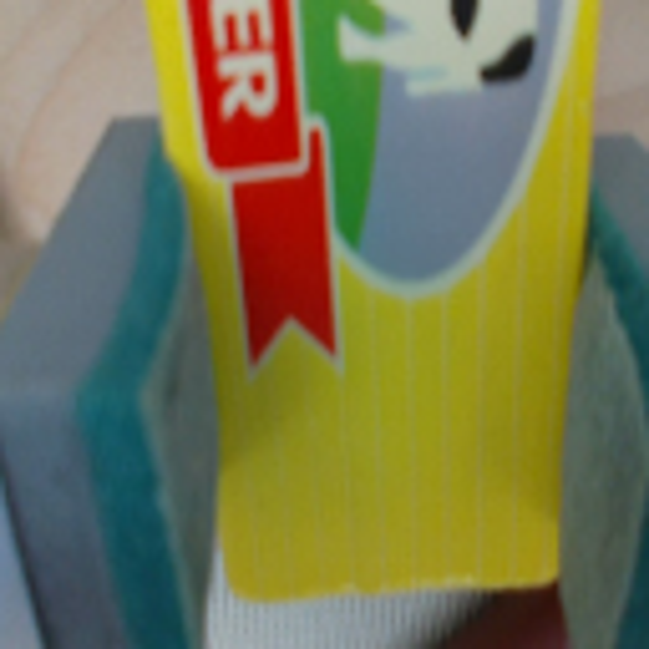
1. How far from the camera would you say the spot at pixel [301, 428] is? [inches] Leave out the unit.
3.1
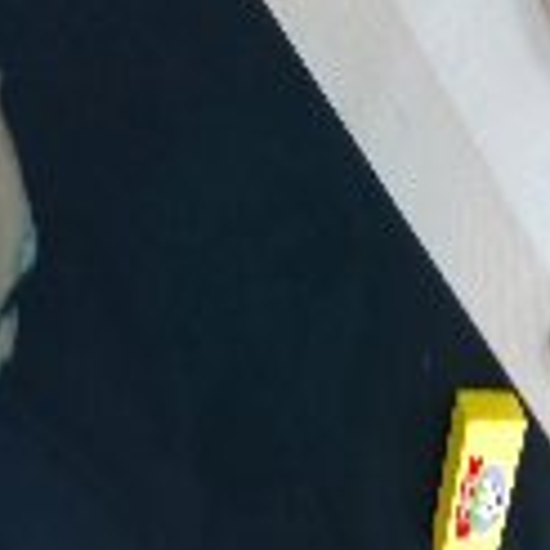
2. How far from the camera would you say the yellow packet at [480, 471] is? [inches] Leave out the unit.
12.4
